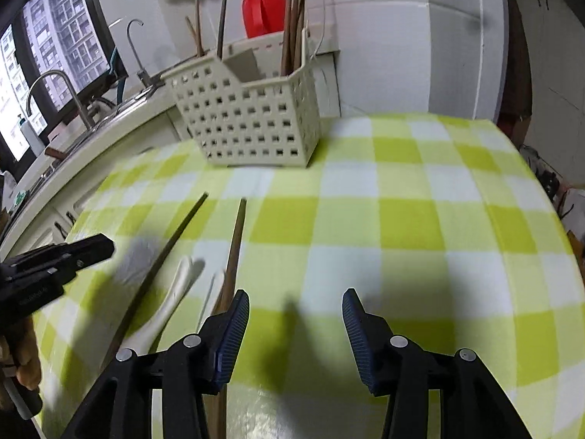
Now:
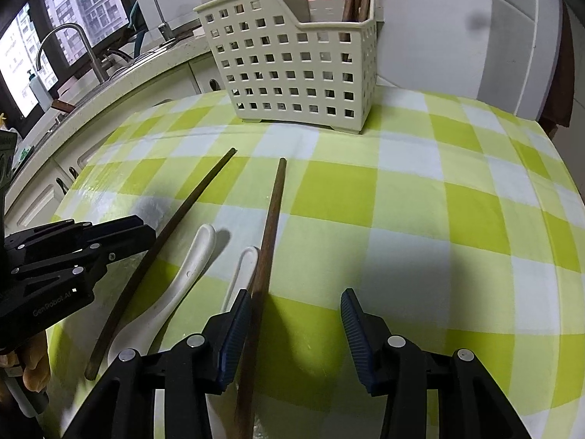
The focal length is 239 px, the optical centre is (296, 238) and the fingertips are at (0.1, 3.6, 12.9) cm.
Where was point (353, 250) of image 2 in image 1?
[298, 265]
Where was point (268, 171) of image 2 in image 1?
[232, 209]
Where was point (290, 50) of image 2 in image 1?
[239, 106]
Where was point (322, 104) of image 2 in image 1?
[271, 147]
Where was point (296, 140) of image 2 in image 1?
[256, 180]
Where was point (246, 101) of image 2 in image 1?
[213, 150]
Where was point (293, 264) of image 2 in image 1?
[252, 281]
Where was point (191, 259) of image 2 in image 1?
[176, 284]
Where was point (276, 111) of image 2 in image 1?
[237, 158]
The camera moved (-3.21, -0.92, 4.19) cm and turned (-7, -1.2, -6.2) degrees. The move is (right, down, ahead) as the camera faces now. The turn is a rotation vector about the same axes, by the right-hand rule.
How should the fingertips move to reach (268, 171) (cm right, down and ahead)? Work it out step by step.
Match in image 1: (232, 209)
Lens distortion: small
With the camera's turn undone = (232, 209) rotated by (7, 1.2, 6.2) degrees = (241, 172)
Shift in x = 241 - 268 = -27 px
Pixels from centre = 241 - 296 = -55 px
Depth = (focal length · move right - pixels from centre · move ahead) / shift = (239 · (-3.21) - (-55) · 4.19) / (-27) = (-767.19 - (-230.45)) / (-27) = -536.74 / (-27) = 19.9 cm
Right of the camera ≈ -2.4 cm
Down from the camera ≈ -5.8 cm
Offset = (right, down, depth) - fingertips = (-2.4, -5.8, 19.9) - (0.1, 3.6, 12.9) = (-2.5, -9.4, 7.0) cm
Between the fingers? no
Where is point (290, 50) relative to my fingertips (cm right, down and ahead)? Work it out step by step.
Match in image 1: (239, 106)
Lens distortion: too large to triangulate
Estimated depth ≈ 14.9 cm
Right of the camera ≈ -0.5 cm
Down from the camera ≈ -15.2 cm
Offset = (right, down, depth) - fingertips = (-0.5, -15.2, 14.9) - (0.1, 3.6, 12.9) = (-0.6, -18.8, 2.0) cm
Between the fingers? no
